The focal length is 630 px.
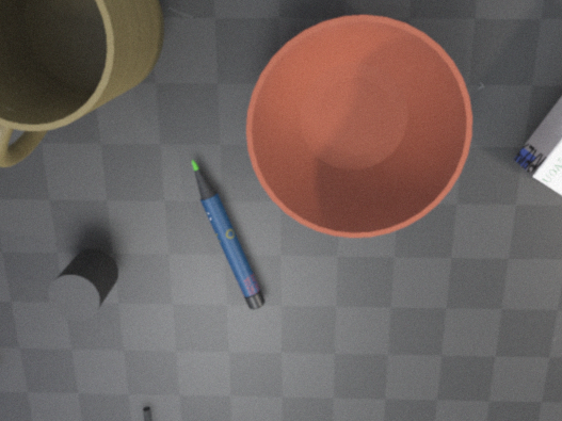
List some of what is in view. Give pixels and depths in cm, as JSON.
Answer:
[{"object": "mug", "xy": [49, 48], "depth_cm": 37.6}, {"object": "bowl", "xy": [358, 126], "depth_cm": 38.2}, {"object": "marker", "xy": [228, 241], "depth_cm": 40.3}]

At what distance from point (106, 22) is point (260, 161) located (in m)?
0.114

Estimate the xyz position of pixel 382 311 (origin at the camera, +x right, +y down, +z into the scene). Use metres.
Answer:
(0.069, 0.069, 0.428)

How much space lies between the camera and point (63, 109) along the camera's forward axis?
32.9 cm

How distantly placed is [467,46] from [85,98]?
221 mm

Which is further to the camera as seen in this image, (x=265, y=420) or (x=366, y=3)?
(x=265, y=420)

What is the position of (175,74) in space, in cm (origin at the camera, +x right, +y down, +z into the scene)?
(-6.3, -8.2, 38.1)

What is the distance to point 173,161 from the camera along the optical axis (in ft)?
1.311

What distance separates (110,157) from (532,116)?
0.261 metres

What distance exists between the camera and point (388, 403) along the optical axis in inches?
17.82

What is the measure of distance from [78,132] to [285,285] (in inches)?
6.49

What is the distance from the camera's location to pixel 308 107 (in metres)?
0.379

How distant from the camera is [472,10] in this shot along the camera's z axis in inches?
14.20

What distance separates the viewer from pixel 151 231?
0.417 metres

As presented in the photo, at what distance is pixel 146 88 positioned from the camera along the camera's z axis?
1.264 ft

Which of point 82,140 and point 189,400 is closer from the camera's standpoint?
point 82,140

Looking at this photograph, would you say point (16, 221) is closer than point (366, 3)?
No

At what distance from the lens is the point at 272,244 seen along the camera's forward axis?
41.5 cm
